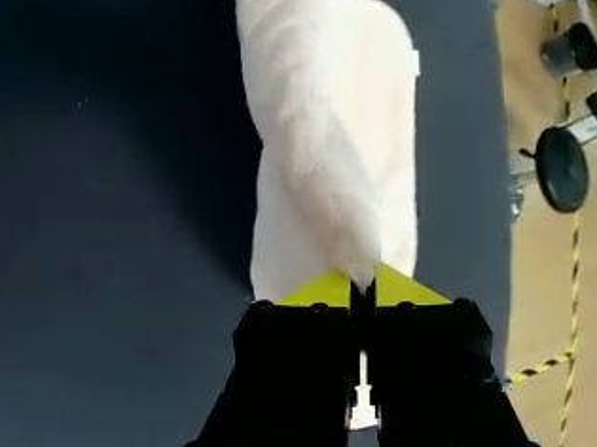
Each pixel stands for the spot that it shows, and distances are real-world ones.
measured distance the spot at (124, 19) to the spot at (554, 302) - 177 cm
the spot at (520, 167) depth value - 135 cm
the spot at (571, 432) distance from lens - 147 cm
